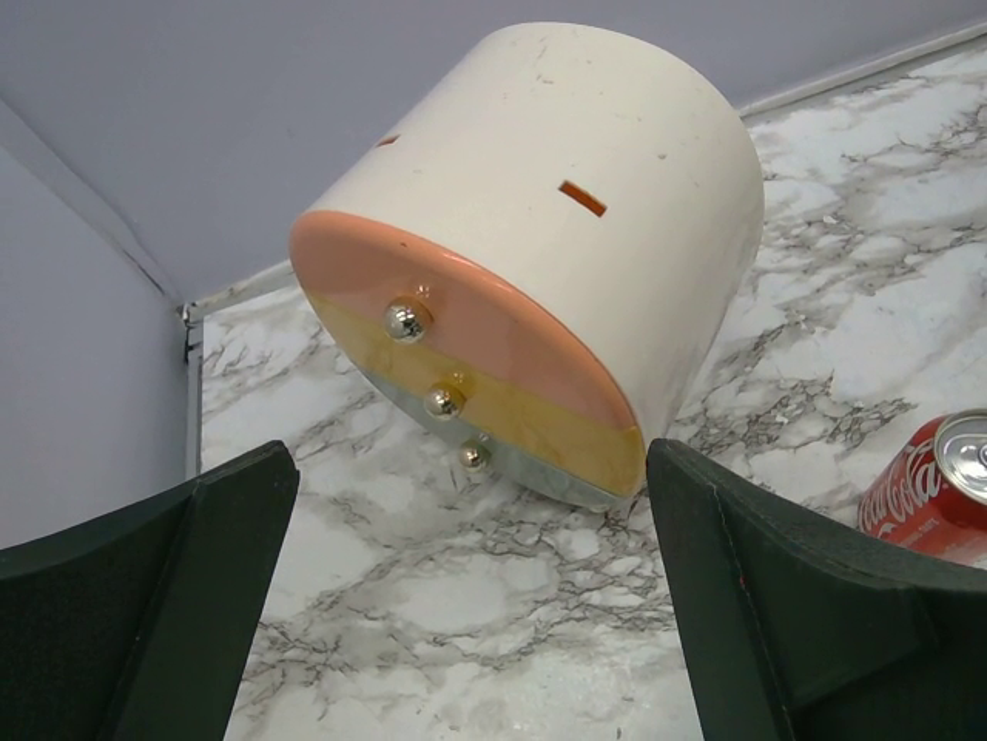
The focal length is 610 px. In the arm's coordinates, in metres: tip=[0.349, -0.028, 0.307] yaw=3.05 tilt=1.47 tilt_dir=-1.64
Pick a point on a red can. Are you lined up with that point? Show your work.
Red can: at (922, 505)
Going straight down, the gripper lands at: (577, 658)
Offset right in the image ≈ 0.190 m
Offset up in the image ≈ 0.050 m
Image right, in the arm's axes = (cos(yaw), sin(yaw)) = (cos(3.05), sin(3.05)) = (-0.996, 0.091)
Image up, in the arm's axes = (-sin(yaw), cos(yaw)) = (-0.091, -0.996)
Move = offset right · image right + offset up · image up = 0.190 · (-0.996, 0.091) + 0.050 · (-0.091, -0.996) = (-0.194, -0.033) m
Goal = tip + move = (0.349, -0.028) + (-0.194, -0.033) = (0.155, -0.061) m
Length of the move = √((-0.194)² + (-0.033)²) = 0.197 m
Lined up (within 0.02 m)? 0.197 ≥ 0.02, so no
